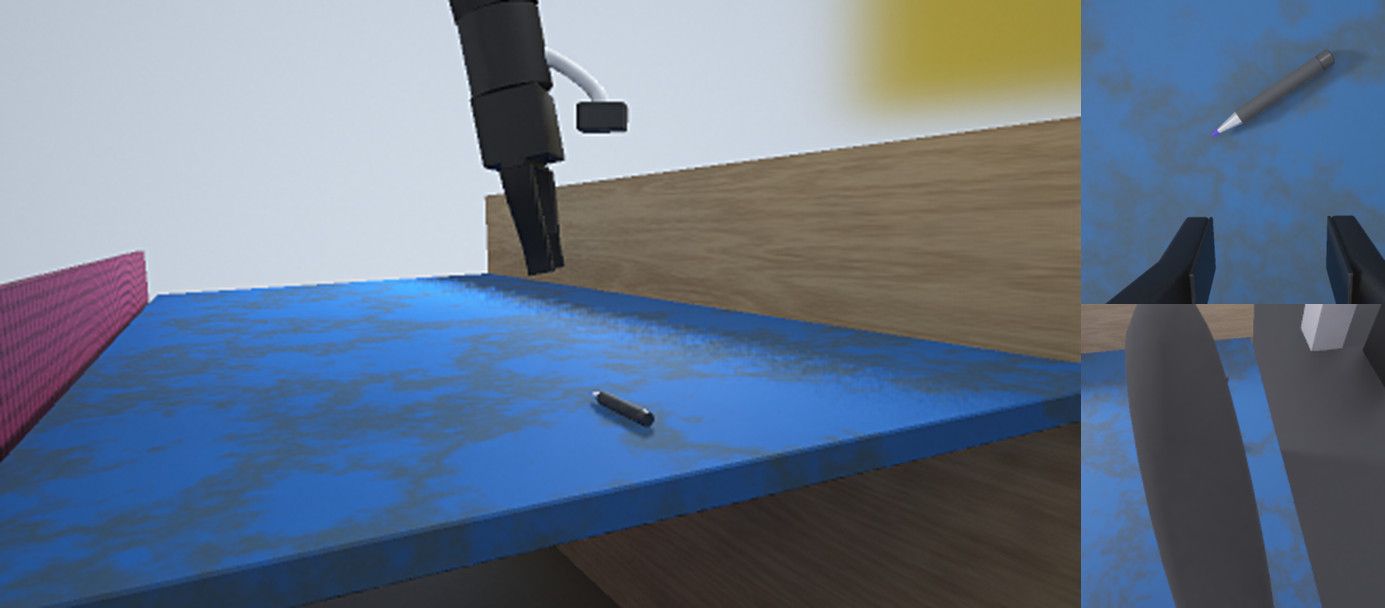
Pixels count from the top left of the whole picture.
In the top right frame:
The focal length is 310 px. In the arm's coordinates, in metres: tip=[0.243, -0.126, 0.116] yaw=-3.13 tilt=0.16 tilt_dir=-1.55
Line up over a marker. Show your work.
Marker: at (1279, 90)
Where the gripper would land: (1269, 172)
Offset right in the picture ~ 0.009 m
Offset up in the picture ~ 0.064 m
Picture right, in the arm's axes = (cos(yaw), sin(yaw)) = (cos(-3.13), sin(-3.13)) = (-1.000, -0.012)
Picture up, in the arm's axes = (-sin(yaw), cos(yaw)) = (0.012, -1.000)
Move = offset right * picture right + offset up * picture up = 0.009 * (-1.000, -0.012) + 0.064 * (0.012, -1.000) = (-0.008, -0.064) m
Target = tip + move = (0.243, -0.126) + (-0.008, -0.064) = (0.235, -0.190) m
Length of the move = sqrt((-0.008)**2 + (-0.064)**2) = 0.064 m
Lined up already (within 0.02 m)? 0.064 >= 0.02, so no
